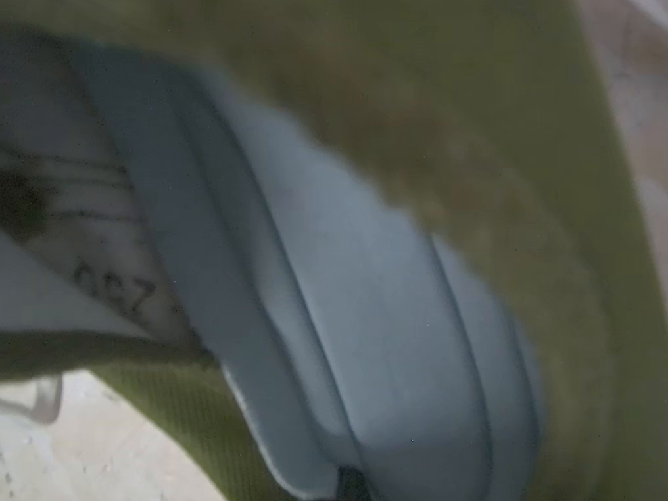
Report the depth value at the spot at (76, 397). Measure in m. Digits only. 0.135
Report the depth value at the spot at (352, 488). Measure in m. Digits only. 0.087
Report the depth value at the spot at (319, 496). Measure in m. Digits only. 0.097
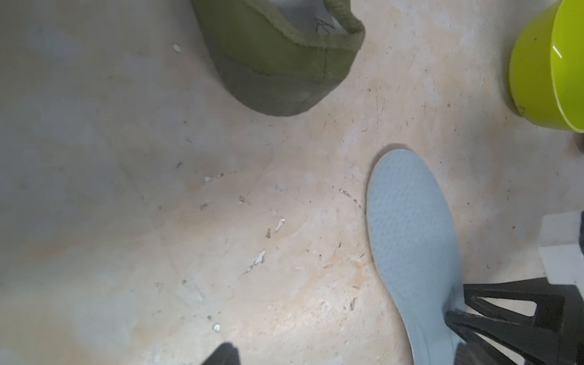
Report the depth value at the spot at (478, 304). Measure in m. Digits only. 0.222
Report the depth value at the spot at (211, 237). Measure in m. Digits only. 0.168
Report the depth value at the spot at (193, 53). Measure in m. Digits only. 0.161
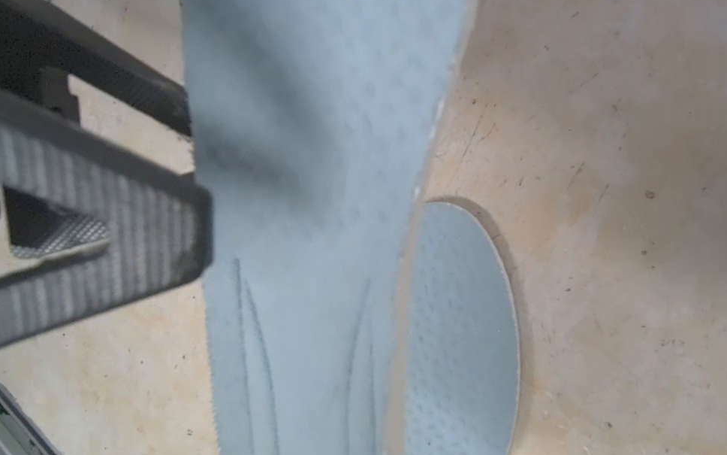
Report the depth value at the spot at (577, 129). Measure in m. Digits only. 0.198
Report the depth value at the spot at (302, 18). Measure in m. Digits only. 0.080
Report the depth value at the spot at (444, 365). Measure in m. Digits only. 0.218
